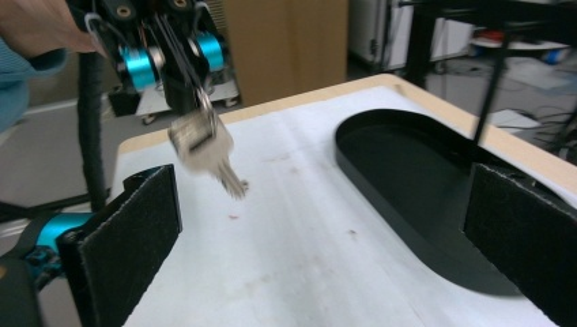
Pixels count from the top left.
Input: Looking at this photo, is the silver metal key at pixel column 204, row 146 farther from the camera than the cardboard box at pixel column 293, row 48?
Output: No
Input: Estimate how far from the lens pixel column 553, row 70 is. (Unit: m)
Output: 2.059 m
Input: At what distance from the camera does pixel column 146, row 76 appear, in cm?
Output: 12.6 cm
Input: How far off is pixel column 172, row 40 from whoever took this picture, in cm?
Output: 12.9 cm
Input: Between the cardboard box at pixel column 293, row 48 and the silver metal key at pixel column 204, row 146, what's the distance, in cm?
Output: 180.4 cm
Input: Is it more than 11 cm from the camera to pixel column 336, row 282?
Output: Yes
